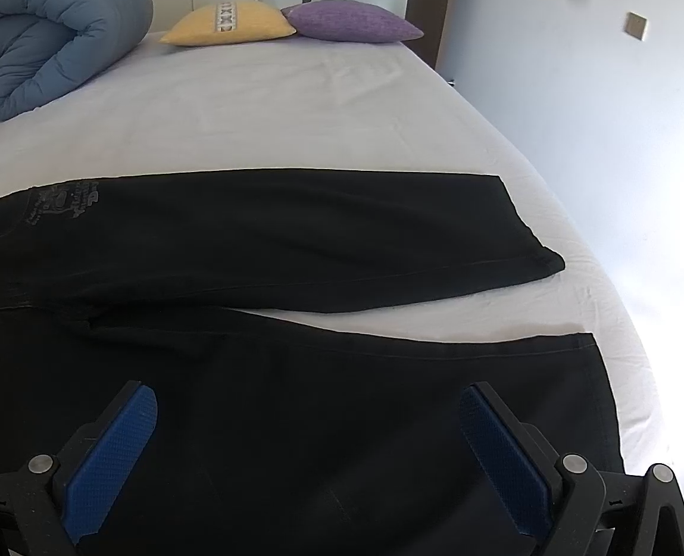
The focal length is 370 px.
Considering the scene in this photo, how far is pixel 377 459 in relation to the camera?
0.245 meters

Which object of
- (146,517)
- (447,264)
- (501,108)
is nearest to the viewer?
(146,517)

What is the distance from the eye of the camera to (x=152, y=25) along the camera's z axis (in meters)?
1.813

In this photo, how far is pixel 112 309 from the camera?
0.286 meters

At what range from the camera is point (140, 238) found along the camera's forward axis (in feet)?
1.144

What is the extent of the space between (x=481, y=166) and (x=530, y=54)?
114.1cm

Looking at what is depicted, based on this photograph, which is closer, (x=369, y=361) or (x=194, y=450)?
(x=194, y=450)

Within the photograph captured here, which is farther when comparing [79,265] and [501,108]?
[501,108]

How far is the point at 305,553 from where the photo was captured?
0.192 meters

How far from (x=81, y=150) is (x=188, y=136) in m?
0.209

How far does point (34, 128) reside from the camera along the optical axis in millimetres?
565

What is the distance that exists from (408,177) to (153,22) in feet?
8.112

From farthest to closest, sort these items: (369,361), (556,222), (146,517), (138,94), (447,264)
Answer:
(138,94) > (556,222) > (447,264) > (369,361) > (146,517)

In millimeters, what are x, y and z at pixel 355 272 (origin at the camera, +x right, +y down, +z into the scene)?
(13, -6, 361)

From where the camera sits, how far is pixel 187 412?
24.4 centimetres

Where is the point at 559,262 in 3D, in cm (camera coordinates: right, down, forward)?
(28.9, -2.0, 42.4)

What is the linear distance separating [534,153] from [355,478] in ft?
4.915

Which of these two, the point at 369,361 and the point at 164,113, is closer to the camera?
the point at 369,361

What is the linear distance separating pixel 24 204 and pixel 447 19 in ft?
7.596

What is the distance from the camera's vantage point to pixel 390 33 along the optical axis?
1130mm

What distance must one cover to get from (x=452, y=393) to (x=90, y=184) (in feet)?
1.611

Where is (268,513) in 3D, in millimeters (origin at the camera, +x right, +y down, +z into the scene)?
(-46, 160, 208)

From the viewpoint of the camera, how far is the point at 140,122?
583mm
